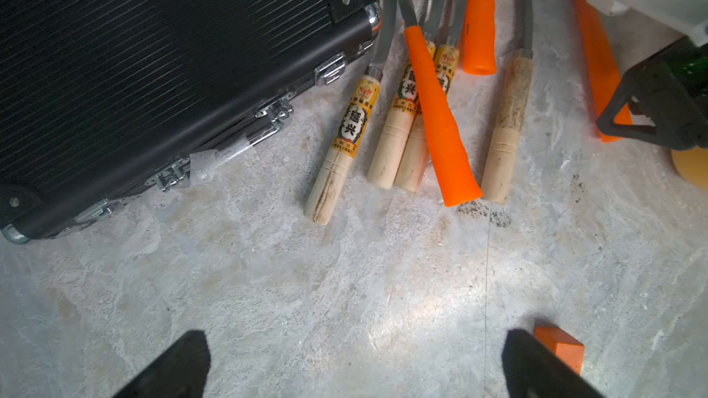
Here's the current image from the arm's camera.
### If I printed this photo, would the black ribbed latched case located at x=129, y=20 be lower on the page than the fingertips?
No.

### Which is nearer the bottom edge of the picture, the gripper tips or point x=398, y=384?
Point x=398, y=384 is nearer the bottom of the picture than the gripper tips.

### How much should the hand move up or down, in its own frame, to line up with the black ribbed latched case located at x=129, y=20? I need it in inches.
You'd move 3.2 in up.

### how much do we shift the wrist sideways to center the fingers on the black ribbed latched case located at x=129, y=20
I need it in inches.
About 5.9 in to the left.

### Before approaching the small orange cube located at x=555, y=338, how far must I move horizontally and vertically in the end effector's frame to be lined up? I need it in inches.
Move 7.4 in to the right and 6.8 in down.

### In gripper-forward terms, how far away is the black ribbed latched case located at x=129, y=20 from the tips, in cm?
Still 16.0 cm.

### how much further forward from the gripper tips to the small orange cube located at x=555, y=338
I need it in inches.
About 4.8 in along the axis.

